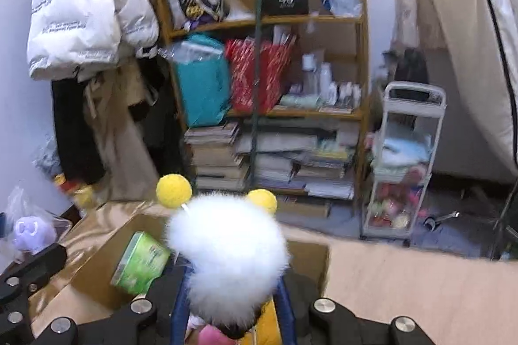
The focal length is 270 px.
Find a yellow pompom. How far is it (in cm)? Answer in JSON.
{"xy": [173, 189], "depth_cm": 12.0}
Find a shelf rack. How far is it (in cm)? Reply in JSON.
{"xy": [360, 24], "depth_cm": 66.6}
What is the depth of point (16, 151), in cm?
88.2
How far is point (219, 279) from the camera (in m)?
0.095
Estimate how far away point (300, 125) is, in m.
0.977
